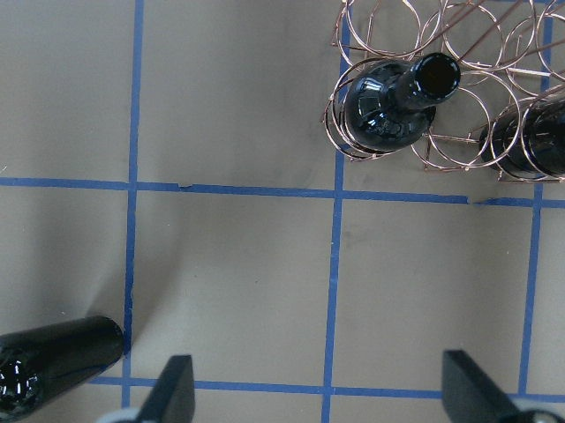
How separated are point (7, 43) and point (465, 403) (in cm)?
57.8

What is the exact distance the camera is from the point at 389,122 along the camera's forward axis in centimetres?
30.6

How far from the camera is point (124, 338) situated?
19.48 inches

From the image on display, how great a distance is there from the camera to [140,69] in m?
0.479

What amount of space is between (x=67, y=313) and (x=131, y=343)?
0.281ft

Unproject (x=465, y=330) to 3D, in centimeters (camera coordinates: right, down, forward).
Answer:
(21.8, 14.3, 49.4)

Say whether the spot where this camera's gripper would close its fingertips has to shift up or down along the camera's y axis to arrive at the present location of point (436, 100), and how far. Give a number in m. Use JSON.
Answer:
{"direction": "up", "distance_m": 0.120}

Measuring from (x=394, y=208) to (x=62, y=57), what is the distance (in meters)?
0.428

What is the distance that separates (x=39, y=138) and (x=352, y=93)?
378 millimetres

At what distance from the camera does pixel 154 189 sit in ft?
1.594

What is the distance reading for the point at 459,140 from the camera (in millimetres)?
480

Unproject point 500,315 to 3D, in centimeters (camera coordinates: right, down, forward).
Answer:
(26.0, 12.5, 49.3)

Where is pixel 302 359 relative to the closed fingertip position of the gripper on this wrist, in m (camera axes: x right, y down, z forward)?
(0.010, 0.122, 0.336)

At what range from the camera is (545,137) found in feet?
1.145

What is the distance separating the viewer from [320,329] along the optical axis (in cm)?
49.4

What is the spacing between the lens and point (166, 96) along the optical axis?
18.92 inches

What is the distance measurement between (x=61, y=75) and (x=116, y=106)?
0.073 metres

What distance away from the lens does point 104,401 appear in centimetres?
50.0

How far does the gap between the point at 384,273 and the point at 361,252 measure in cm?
3.8

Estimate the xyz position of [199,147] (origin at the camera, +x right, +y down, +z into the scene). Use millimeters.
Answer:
(-100, -75, 483)

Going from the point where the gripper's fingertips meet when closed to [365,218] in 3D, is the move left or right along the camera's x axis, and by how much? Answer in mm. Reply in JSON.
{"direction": "right", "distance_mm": 85}

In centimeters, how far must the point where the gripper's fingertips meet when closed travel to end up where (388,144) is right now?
21.3
